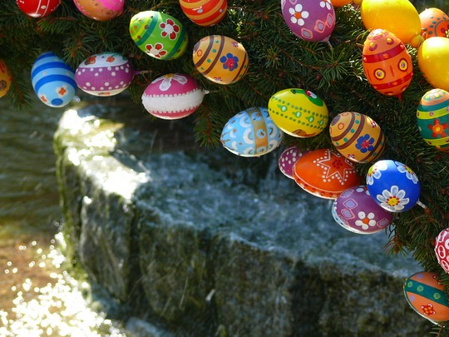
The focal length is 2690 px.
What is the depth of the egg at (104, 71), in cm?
253.0
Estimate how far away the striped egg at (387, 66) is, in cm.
242.0
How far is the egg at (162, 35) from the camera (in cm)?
255.0
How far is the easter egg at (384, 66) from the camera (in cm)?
242.0
